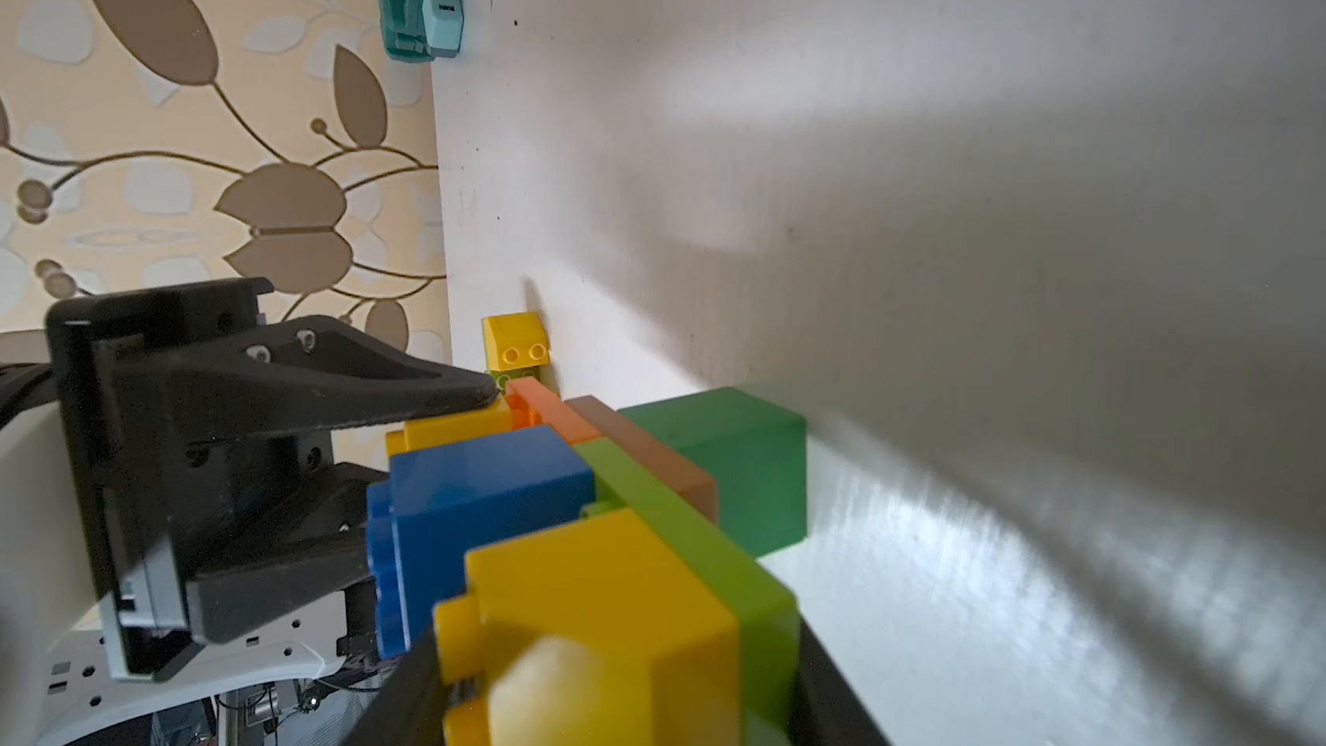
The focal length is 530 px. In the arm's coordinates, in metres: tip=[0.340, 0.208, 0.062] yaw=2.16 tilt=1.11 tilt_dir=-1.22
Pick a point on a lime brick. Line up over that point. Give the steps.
Lime brick: at (694, 534)
Where the gripper would land: (842, 524)
Offset right in the image ≈ 0.014 m (measured in the arm's xy plane; from this camera angle, the point appears left of the landing spot)
Offset up in the image ≈ 0.022 m
Image right, in the arm's axes = (cos(yaw), sin(yaw)) = (cos(2.16), sin(2.16)) = (-0.556, 0.831)
Image up, in the arm's axes = (-sin(yaw), cos(yaw)) = (-0.831, -0.556)
Move = offset right × image right + offset up × image up = 0.014 × (-0.556, 0.831) + 0.022 × (-0.831, -0.556) = (-0.026, -0.001) m
Target = tip + move = (0.340, 0.208) + (-0.026, -0.001) = (0.314, 0.207) m
Distance to move = √((-0.026)² + (-0.001)²) = 0.026 m
Lined up already (within 0.02 m)? 0.026 ≥ 0.02, so no
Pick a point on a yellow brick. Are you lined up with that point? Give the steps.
Yellow brick: at (595, 623)
Where the gripper would land: (842, 524)
Offset right in the image ≈ 0.021 m (measured in the arm's xy plane; from this camera angle, the point appears left of the landing spot)
Offset up in the image ≈ 0.022 m (measured in the arm's xy plane; from this camera angle, the point appears below the landing spot)
Image right, in the arm's axes = (cos(yaw), sin(yaw)) = (cos(2.16), sin(2.16)) = (-0.556, 0.831)
Image up, in the arm's axes = (-sin(yaw), cos(yaw)) = (-0.831, -0.556)
Move = offset right × image right + offset up × image up = 0.021 × (-0.556, 0.831) + 0.022 × (-0.831, -0.556) = (-0.030, 0.005) m
Target = tip + move = (0.340, 0.208) + (-0.030, 0.005) = (0.310, 0.213) m
Distance to move = √((-0.030)² + 0.005²) = 0.030 m
Lined up (within 0.02 m)? 0.030 ≥ 0.02, so no
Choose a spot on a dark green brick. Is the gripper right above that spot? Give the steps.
Dark green brick: at (735, 461)
Where the gripper would land: (842, 524)
Offset right in the image ≈ -0.017 m
Offset up in the image ≈ 0.011 m
Image right, in the arm's axes = (cos(yaw), sin(yaw)) = (cos(2.16), sin(2.16)) = (-0.556, 0.831)
Image up, in the arm's axes = (-sin(yaw), cos(yaw)) = (-0.831, -0.556)
Move = offset right × image right + offset up × image up = -0.017 × (-0.556, 0.831) + 0.011 × (-0.831, -0.556) = (0.000, -0.020) m
Target = tip + move = (0.340, 0.208) + (0.000, -0.020) = (0.340, 0.188) m
Distance to move = √(0.000² + (-0.020)²) = 0.02000 m
Lined up (within 0.02 m)? 0.02000 ≥ 0.02, so no
